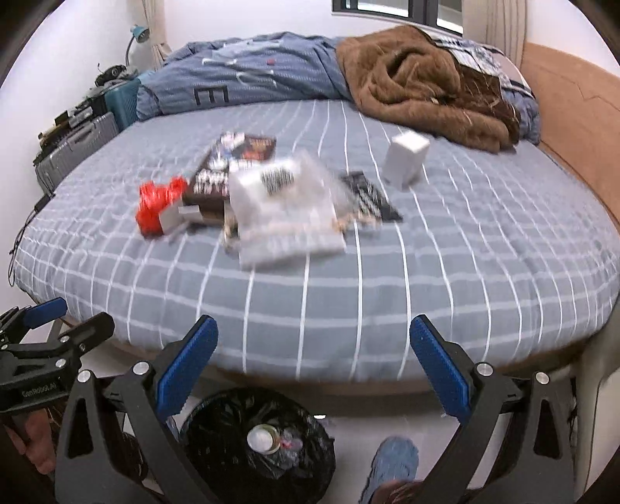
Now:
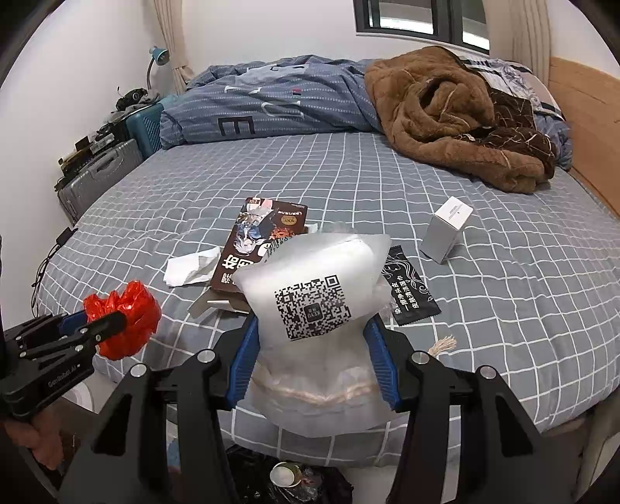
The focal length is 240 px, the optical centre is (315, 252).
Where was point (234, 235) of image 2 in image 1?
[208, 157]
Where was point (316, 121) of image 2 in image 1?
[287, 89]
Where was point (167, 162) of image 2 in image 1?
[143, 130]
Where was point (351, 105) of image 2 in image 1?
[322, 74]
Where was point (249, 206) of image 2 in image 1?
[223, 139]
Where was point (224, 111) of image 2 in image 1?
[200, 81]
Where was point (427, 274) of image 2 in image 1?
[389, 194]
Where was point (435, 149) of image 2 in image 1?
[399, 109]
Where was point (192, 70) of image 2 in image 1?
[170, 48]
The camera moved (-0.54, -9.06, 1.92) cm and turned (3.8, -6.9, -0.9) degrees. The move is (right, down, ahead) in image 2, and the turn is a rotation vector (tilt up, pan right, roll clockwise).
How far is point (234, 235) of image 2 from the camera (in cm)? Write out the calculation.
Match in image 1: (208, 157)
Lens distortion: too large to triangulate
Depth by eye: about 28.2 cm
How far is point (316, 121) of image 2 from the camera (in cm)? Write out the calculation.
Match in image 1: (287, 89)
Lens distortion: too large to triangulate
Depth by eye: about 76.5 cm
